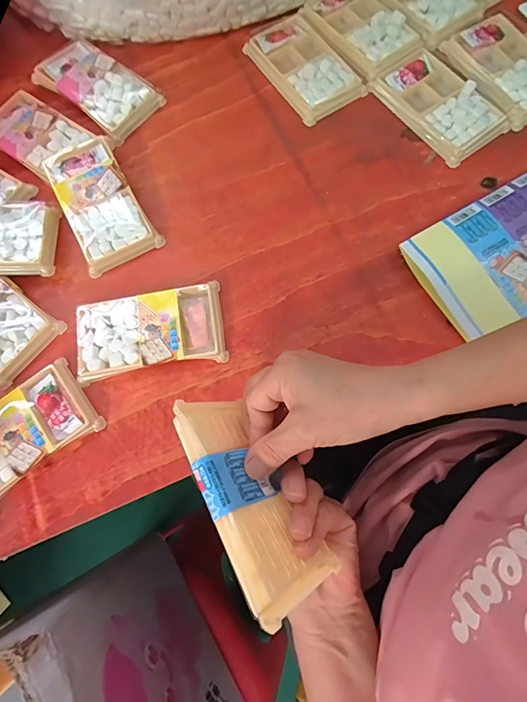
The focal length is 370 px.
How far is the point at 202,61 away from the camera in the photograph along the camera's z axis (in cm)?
42.9

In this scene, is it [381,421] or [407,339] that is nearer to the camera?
[381,421]

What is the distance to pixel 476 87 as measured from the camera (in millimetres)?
378

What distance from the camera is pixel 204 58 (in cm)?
43.0

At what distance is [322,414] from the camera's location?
223mm

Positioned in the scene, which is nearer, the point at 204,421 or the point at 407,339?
the point at 204,421

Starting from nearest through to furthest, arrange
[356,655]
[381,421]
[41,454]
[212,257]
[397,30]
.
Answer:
[381,421] < [356,655] < [41,454] < [212,257] < [397,30]

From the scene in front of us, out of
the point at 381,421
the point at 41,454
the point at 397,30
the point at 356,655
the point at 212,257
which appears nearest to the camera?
the point at 381,421

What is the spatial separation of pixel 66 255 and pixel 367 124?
34.5cm

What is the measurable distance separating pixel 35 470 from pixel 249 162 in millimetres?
363

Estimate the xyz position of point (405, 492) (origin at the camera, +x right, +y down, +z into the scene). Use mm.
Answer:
(124, 123, 320)

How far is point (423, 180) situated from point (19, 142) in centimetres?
42.7

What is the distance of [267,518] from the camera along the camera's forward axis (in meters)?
0.24

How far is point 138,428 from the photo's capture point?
1.072 feet

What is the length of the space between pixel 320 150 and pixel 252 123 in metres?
0.08

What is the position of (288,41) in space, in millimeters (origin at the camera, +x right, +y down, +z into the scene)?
(28, -348, 412)

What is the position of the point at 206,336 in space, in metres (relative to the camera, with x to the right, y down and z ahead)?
(-0.052, -0.013, 0.337)

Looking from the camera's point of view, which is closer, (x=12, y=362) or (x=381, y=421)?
(x=381, y=421)

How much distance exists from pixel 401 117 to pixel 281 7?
194 mm

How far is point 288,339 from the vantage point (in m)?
0.34

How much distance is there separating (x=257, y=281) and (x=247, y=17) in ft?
1.04

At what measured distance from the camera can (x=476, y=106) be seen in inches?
14.62

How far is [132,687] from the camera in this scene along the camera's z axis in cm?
33.7
